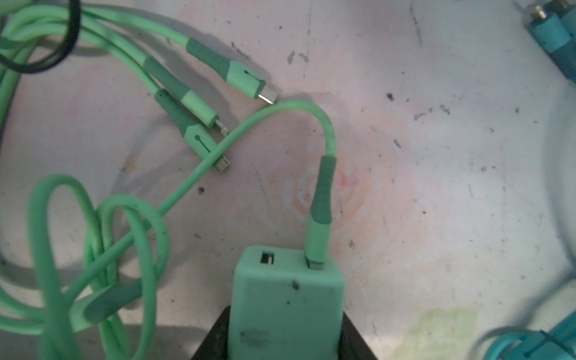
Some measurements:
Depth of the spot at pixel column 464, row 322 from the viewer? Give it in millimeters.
102
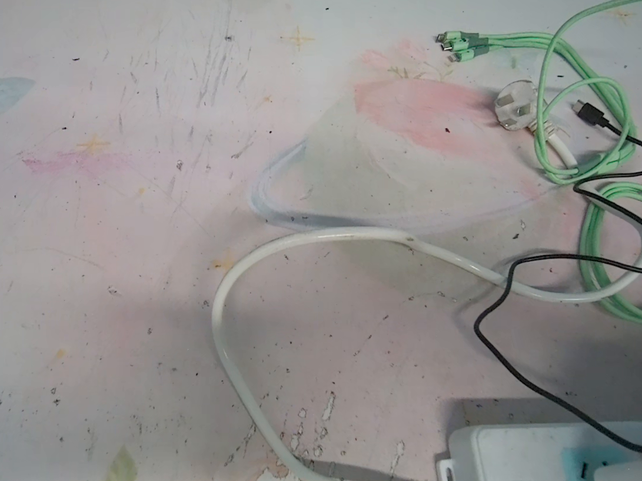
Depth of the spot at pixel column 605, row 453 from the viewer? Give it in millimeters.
211
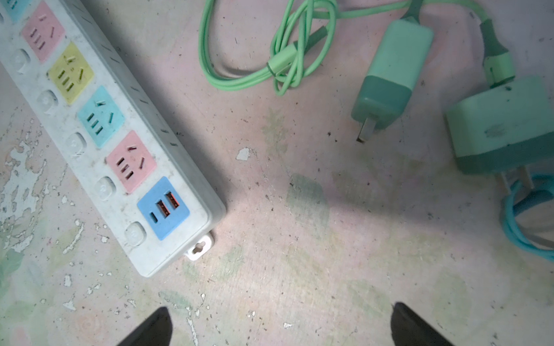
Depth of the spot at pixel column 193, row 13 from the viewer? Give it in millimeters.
195
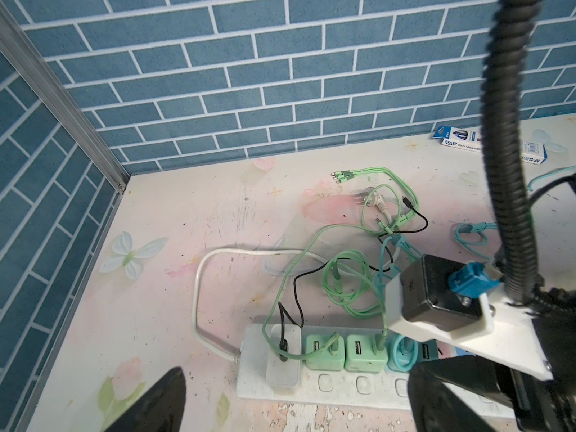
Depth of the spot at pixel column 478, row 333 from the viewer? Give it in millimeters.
117
